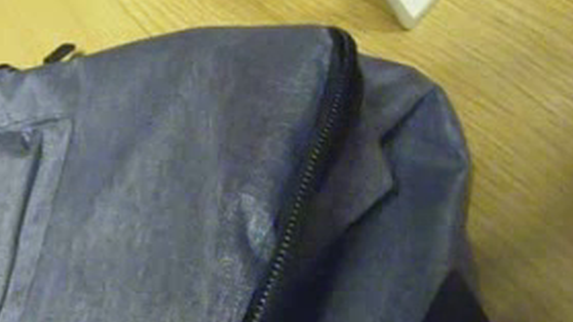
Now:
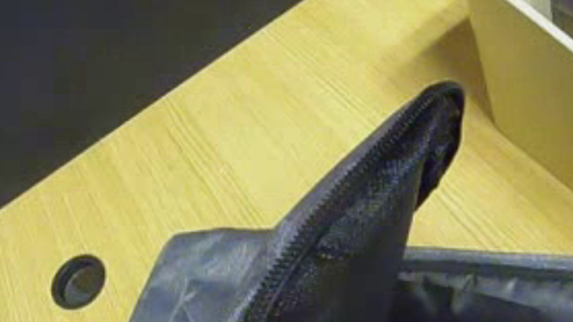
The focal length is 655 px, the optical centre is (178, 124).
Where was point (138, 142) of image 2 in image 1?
out of view
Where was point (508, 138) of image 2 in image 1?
out of view
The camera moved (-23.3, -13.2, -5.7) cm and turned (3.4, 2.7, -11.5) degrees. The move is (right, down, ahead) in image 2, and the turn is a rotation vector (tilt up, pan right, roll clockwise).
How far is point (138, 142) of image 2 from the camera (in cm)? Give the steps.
Match in image 1: out of view, so can't triangulate
Depth ≈ 64.3 cm
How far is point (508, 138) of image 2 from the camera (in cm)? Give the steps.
Match in image 1: out of view, so can't triangulate
Depth ≈ 46.3 cm
